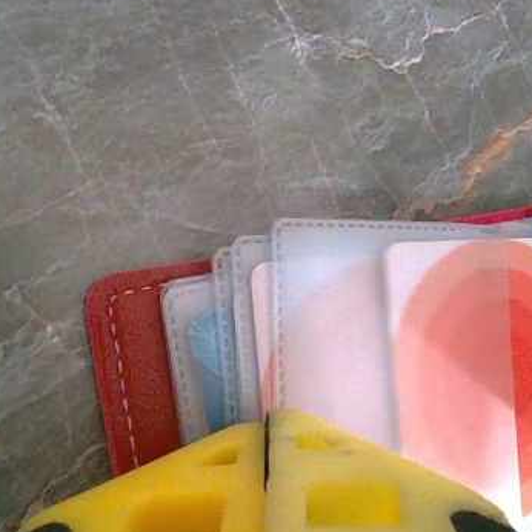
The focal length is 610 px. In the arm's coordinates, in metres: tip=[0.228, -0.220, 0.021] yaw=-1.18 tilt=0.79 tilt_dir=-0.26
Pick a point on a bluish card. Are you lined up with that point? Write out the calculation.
Bluish card: at (199, 352)
Going straight down, the gripper lands at: (239, 433)
Offset right in the picture ≈ -0.009 m
Offset up in the picture ≈ 0.015 m
Picture right, in the arm's axes = (cos(yaw), sin(yaw)) = (cos(-1.18), sin(-1.18)) = (0.381, -0.925)
Picture up, in the arm's axes = (-sin(yaw), cos(yaw)) = (0.925, 0.381)
Move = offset right * picture right + offset up * picture up = -0.009 * (0.381, -0.925) + 0.015 * (0.925, 0.381) = (0.010, 0.014) m
Goal = tip + move = (0.228, -0.220) + (0.010, 0.014) = (0.238, -0.206) m
Distance to move = sqrt(0.010^2 + 0.014^2) = 0.017 m
Lined up (within 0.02 m)? 0.017 < 0.02, so yes
